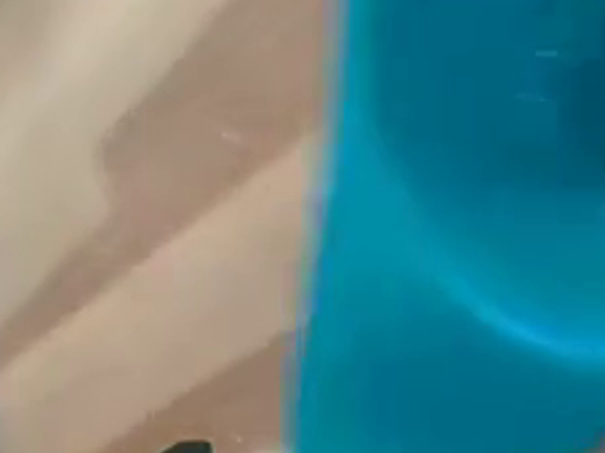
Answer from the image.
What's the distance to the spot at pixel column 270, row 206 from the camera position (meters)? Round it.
It's 0.15 m away.
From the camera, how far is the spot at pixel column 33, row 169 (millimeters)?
The depth is 207 mm.
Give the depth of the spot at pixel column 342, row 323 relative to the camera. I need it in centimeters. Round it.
Close to 11 cm.
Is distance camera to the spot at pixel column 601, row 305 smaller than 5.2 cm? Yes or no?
No
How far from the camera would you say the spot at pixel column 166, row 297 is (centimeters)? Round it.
Depth: 18 cm.
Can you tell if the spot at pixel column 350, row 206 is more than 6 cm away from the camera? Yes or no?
Yes
